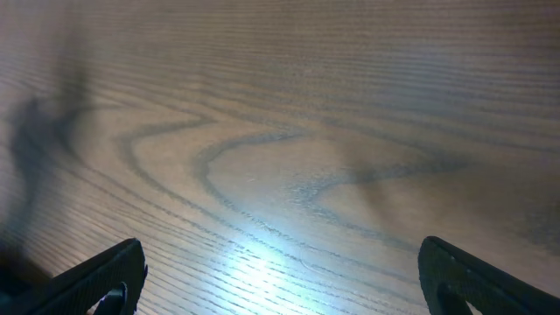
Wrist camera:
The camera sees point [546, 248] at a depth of 0.16 m.
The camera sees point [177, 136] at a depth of 0.26 m.
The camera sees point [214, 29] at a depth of 0.26 m.
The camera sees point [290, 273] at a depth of 0.20 m.
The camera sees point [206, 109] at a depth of 0.25 m.
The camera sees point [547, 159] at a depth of 0.16 m.
